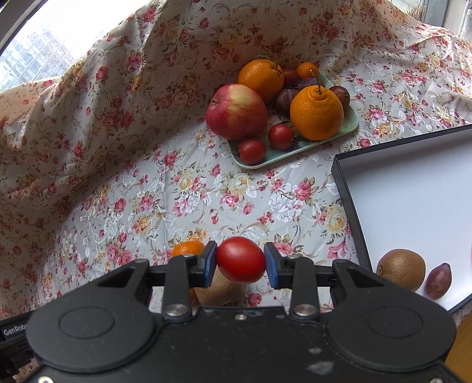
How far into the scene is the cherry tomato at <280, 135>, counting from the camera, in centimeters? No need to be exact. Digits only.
26
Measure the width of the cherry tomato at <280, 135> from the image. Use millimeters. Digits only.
30
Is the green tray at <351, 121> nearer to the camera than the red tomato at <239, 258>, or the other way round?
red tomato
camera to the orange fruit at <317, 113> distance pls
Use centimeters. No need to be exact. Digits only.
22
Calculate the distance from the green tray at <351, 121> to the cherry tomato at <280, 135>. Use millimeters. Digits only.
108
